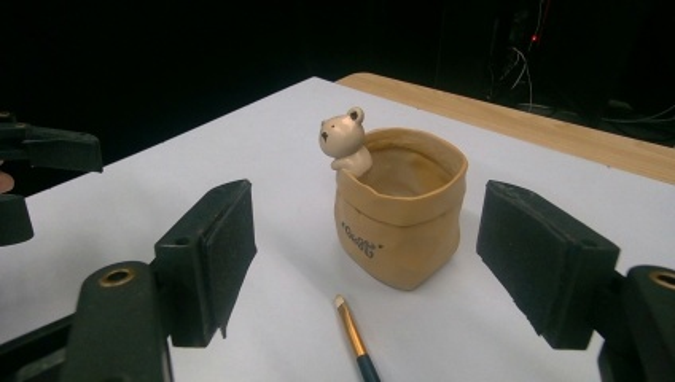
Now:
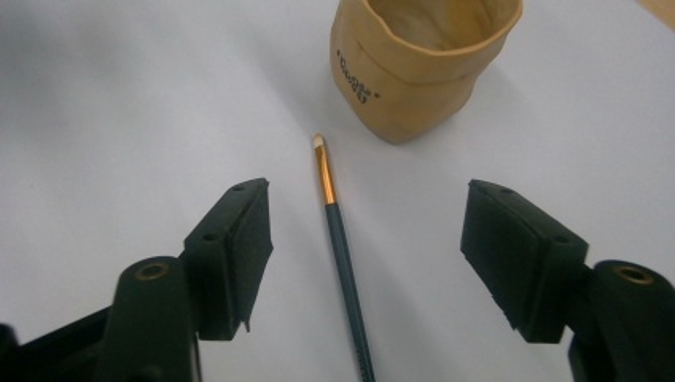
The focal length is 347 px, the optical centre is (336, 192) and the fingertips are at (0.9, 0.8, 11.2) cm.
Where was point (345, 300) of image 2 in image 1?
out of view
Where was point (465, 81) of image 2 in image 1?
[448, 219]
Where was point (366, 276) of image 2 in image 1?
out of view
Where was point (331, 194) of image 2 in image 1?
[360, 346]
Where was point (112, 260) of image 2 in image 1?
out of view
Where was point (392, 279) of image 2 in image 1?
out of view
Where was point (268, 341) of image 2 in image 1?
out of view
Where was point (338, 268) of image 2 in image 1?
out of view
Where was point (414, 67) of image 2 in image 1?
[402, 213]
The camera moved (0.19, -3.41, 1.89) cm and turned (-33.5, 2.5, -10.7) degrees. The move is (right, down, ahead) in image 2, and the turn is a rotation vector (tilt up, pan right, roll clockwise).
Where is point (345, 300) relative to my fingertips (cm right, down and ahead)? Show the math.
In image 1: out of view, so can't triangulate
Depth by eye: about 17.3 cm
Right of the camera = (x - centre x) * depth / focal length = (345 - 336) * 17.3 / 347 = 0.4 cm
Down from the camera = (y - centre y) * depth / focal length = (300 - 192) * 17.3 / 347 = 5.4 cm
Offset = (right, down, depth) - fingertips = (0.4, 5.4, 17.3) - (0.9, 0.8, 11.2) = (-0.5, 4.6, 6.1) cm
Is that point where the fingertips would close? no
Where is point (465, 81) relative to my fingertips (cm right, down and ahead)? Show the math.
In image 1: (448, 219)
Lens distortion: small
Corrected for the turn = (448, 219) rotated by (33.5, -2.5, 10.7) degrees = (456, 25)
Parallax in y = 25 - 81 = -56 px
Pixels from centre = 25 - 192 = -167 px
Depth = (focal length * move down - pixels from centre * move ahead) / parallax = (347 * (-3.41) - (-167) * 1.89) / (-56) = (-1183.27 - (-315.63)) / (-56) = -867.64 / (-56) = 15.5 cm
Right of the camera = (x - centre x) * depth / focal length = (465 - 336) * 15.5 / 347 = 5.8 cm
Down from the camera = (y - centre y) * depth / focal length = (81 - 192) * 15.5 / 347 = -5.0 cm
Offset = (right, down, depth) - fingertips = (5.8, -5.0, 15.5) - (0.9, 0.8, 11.2) = (4.9, -5.8, 4.3) cm
Is that point where the fingertips would close? no
